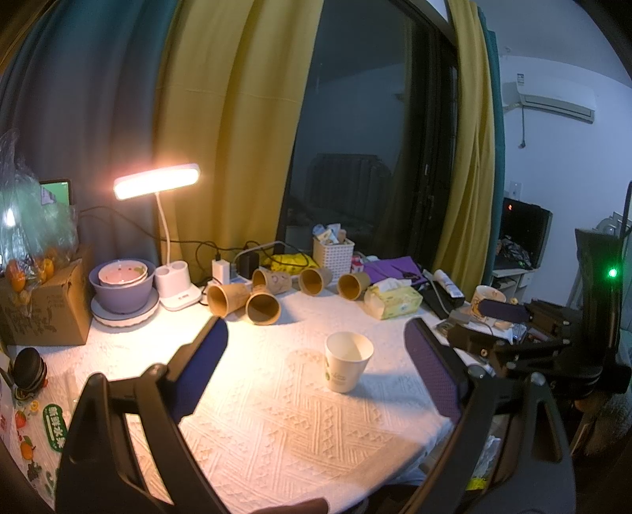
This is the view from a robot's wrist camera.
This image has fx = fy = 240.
**is the spot at (201,288) nearer to camera compared to the spot at (427,87)
Reply YES or NO.**
YES

**From where this photo was taken, how far away is the spot at (363,231), in centimeters? No need to be exact. Digits only.**
116

**Does the spot at (303,460) lie farther from the camera than the spot at (488,132)? Reply YES or NO.**
NO

**From this vantage point, how far off is the spot at (486,165), in centimeters? No need to be exact. Digits only.**
96

**The spot at (201,288) to the spot at (488,132), how far, in centimeters? No need to be exact. Digits only.**
143

**Now find how far the spot at (363,231) is from the spot at (282,316). Report lengths in centimeters. No need to be exact. Digits only.**
75

